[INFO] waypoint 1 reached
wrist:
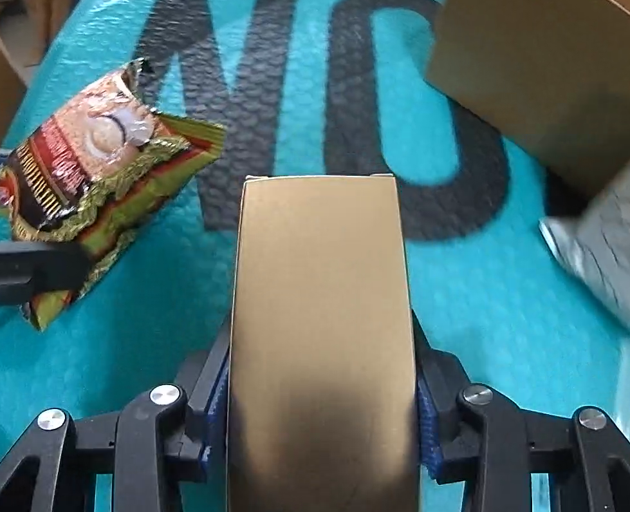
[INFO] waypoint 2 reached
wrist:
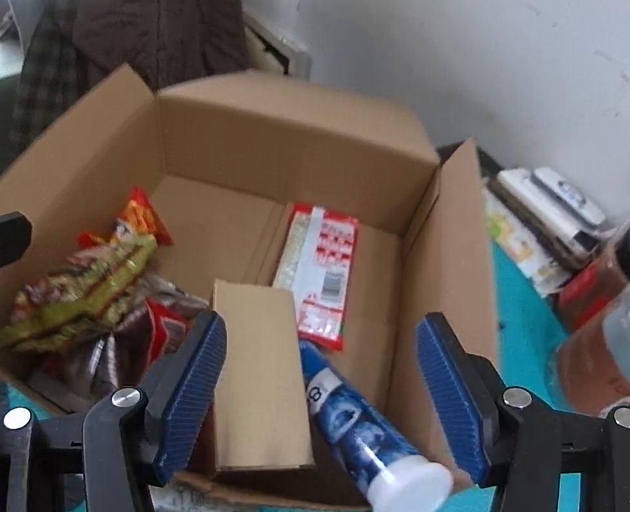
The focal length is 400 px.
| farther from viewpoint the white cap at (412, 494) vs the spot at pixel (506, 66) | the spot at pixel (506, 66) |
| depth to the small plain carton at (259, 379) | 180 mm |
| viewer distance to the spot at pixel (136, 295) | 208 mm |
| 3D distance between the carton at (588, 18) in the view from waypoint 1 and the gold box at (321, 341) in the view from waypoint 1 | 123 mm |
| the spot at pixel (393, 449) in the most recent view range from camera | 139 mm |
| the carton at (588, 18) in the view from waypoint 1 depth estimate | 84 mm |
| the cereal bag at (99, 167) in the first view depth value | 104 mm |
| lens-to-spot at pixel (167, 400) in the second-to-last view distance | 75 mm |
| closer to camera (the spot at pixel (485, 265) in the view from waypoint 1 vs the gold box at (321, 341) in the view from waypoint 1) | the gold box at (321, 341) in the view from waypoint 1 |
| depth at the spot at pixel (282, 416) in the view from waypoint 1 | 81 mm |
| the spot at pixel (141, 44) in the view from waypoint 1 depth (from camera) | 170 mm |
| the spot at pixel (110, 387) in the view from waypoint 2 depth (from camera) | 187 mm |
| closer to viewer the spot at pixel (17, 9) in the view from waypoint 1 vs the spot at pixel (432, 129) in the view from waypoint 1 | the spot at pixel (432, 129) in the view from waypoint 1 |
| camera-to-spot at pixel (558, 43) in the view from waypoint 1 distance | 101 mm |
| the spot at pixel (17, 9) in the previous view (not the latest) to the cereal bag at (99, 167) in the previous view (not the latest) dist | 2267 mm |
